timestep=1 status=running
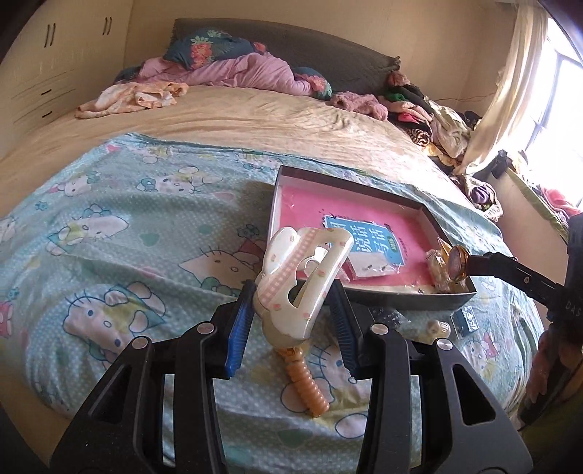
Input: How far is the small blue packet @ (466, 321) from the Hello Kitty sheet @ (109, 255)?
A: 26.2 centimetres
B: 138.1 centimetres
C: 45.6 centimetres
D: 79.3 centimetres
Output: C
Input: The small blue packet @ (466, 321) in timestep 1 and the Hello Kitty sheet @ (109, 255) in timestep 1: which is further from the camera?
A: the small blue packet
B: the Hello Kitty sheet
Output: A
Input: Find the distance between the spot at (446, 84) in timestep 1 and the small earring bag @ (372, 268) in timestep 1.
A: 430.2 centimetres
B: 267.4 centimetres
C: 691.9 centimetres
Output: B
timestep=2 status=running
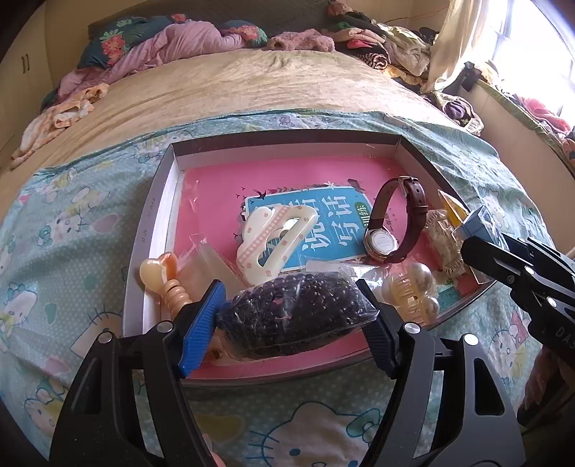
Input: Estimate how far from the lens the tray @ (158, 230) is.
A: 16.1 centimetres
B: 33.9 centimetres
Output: A
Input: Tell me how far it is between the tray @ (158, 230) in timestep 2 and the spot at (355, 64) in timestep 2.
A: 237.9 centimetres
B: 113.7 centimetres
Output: B
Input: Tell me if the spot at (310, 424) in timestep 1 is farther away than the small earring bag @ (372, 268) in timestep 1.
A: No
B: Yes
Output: A
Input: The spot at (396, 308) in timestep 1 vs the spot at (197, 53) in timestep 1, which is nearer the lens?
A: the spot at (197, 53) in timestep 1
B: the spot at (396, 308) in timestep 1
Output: B
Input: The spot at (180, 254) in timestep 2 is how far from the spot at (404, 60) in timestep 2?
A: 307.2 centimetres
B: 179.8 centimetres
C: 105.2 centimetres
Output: B
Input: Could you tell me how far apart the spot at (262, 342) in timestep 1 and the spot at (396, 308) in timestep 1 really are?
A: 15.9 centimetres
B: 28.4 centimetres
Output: A
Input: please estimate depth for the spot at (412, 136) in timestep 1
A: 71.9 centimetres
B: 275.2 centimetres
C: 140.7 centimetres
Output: C
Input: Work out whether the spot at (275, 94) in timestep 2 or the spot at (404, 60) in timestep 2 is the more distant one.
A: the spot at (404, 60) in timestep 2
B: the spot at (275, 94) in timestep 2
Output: A
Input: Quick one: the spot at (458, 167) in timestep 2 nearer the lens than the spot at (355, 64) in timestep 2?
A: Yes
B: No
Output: A
